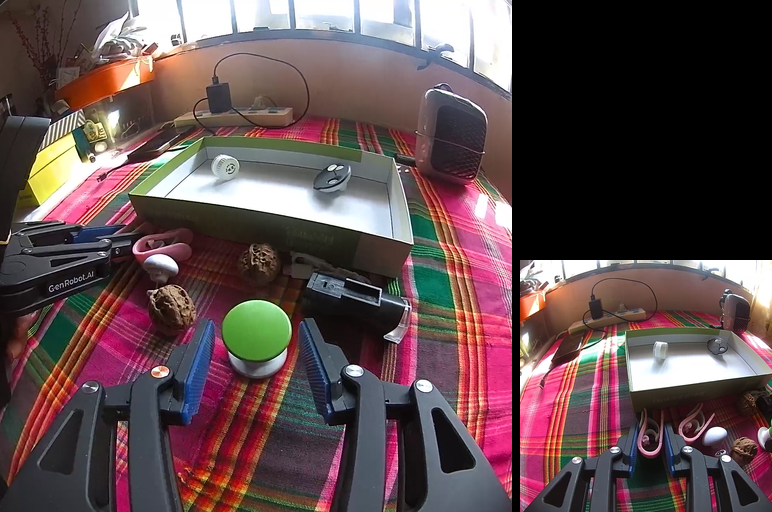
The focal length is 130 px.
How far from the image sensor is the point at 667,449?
8.2cm

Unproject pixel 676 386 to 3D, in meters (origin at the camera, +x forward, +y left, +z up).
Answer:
(0.115, -0.028, 0.000)

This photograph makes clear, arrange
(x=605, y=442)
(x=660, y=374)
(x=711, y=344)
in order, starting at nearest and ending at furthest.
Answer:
(x=605, y=442) < (x=660, y=374) < (x=711, y=344)

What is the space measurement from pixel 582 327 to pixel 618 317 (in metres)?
0.116

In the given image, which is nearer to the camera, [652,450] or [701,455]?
[701,455]

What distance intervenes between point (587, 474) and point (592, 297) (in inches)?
17.31

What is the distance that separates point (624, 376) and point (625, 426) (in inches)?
3.10

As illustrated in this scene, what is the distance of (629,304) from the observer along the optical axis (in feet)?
1.366

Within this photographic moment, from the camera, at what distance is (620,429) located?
0.126 m

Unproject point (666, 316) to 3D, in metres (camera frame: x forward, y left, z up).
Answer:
(0.398, -0.069, 0.250)

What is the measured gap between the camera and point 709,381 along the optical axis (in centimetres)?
11.8

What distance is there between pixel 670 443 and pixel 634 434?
3.1cm

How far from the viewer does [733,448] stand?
87mm

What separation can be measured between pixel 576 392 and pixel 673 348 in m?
0.180

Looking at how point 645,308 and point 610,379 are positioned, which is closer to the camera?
point 610,379

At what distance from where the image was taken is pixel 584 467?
6.1cm

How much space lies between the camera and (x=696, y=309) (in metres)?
0.467

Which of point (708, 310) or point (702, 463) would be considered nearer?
point (702, 463)

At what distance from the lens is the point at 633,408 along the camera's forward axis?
0.432 ft

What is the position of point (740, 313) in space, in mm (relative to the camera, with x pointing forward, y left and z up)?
(246, -268, 216)

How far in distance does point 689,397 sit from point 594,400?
0.117 metres

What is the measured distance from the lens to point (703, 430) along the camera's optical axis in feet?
0.336

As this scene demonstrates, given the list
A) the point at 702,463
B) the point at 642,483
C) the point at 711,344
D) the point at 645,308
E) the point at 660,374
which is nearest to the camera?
the point at 702,463
